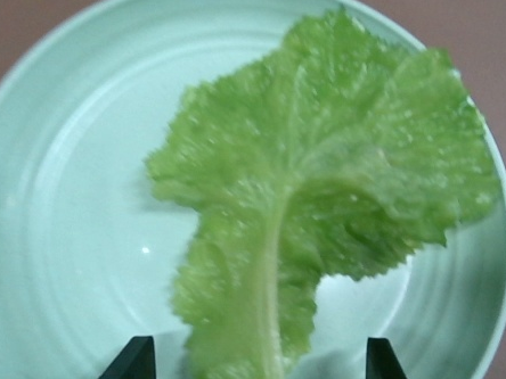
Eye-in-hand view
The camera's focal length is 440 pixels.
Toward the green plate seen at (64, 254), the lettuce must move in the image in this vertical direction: down.
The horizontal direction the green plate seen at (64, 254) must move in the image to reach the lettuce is right.
